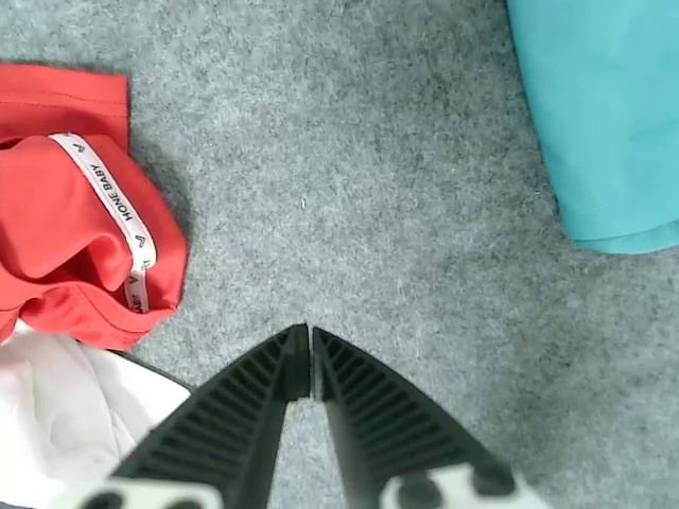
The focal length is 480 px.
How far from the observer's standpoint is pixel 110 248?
0.19 meters

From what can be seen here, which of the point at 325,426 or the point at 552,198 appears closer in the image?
the point at 552,198

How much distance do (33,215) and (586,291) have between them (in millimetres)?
243

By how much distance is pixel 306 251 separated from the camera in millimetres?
232

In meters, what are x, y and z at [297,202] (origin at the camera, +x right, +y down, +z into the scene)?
(-0.019, -0.026, 0.227)

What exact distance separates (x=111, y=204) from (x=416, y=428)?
0.15 metres

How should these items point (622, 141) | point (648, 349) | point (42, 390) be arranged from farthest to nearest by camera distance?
point (648, 349) > point (42, 390) > point (622, 141)

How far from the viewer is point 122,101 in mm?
212

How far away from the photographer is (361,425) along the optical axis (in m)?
0.09

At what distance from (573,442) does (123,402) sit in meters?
0.23

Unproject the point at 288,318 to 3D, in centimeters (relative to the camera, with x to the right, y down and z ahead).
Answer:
(-2.5, 3.2, 24.0)

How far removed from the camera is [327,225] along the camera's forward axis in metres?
0.23

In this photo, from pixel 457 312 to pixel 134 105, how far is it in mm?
181

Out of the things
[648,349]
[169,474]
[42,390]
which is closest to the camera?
[169,474]

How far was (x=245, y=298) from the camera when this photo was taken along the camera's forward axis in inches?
9.39

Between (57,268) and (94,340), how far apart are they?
4.9 cm

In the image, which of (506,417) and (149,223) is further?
(506,417)

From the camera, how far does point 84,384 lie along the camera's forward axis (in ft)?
0.78

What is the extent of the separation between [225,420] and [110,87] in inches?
6.92

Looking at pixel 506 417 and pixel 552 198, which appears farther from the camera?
pixel 506 417

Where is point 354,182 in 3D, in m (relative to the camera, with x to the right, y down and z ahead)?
(0.008, -0.034, 0.224)

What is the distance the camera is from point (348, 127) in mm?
218

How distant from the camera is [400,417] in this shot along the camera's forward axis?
0.305 ft
